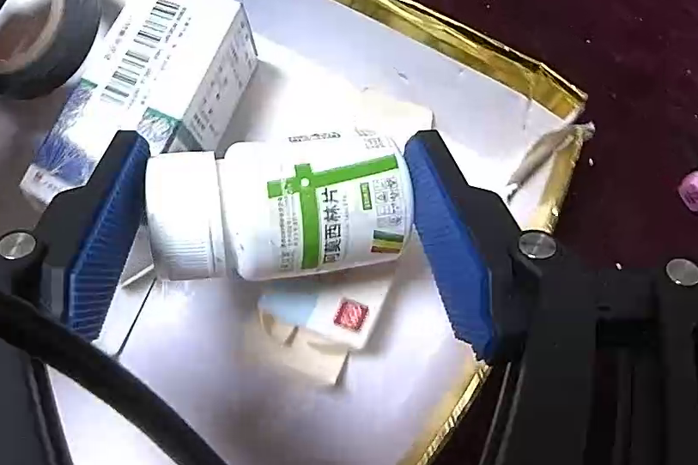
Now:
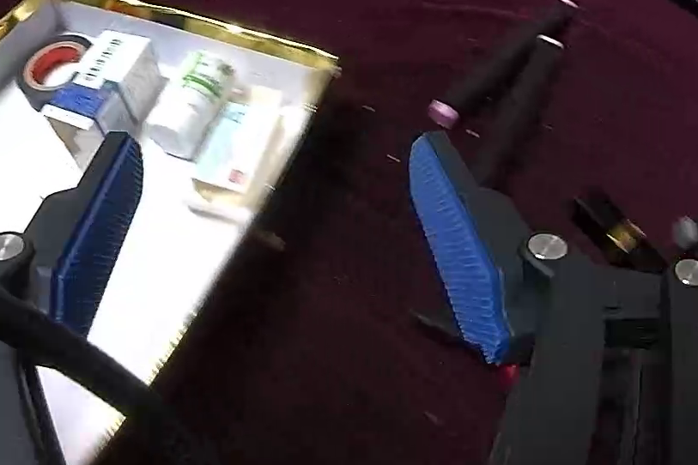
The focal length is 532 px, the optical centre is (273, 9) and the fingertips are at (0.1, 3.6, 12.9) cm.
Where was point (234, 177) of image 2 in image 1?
[347, 316]
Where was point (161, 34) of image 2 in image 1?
out of view
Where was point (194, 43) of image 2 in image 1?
[311, 8]
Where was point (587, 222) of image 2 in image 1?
out of view
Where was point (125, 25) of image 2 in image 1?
out of view
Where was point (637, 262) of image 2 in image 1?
out of view
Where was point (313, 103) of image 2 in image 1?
[550, 198]
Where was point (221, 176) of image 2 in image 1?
[325, 315]
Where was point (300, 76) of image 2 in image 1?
[521, 119]
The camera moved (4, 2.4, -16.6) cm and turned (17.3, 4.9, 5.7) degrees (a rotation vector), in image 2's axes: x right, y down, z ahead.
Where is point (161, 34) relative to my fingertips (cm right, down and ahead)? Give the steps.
Same point in image 1: out of view, so can't triangulate
Estimated depth: about 33.2 cm
Right of the camera = (x - centre x) * depth / focal length = (161 - 273) * 33.2 / 532 = -7.0 cm
Down from the camera = (y - centre y) * depth / focal length = (34 - 9) * 33.2 / 532 = 1.6 cm
From the fingertips = (right, down, depth) - fingertips = (-7.0, 1.6, 33.2) - (0.1, 3.6, 12.9) = (-7.1, -2.0, 20.3) cm
If I closed now, would that point be between the fingertips? no
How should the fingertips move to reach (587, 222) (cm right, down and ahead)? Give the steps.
Same point in image 1: out of view, so can't triangulate
Estimated depth: about 21.7 cm
Right of the camera: about 15.8 cm
Down from the camera: about 10.7 cm
From the fingertips = (right, down, depth) - fingertips = (15.8, 10.7, 21.7) - (0.1, 3.6, 12.9) = (15.7, 7.1, 8.8) cm
If I closed now, would that point be between the fingertips? no
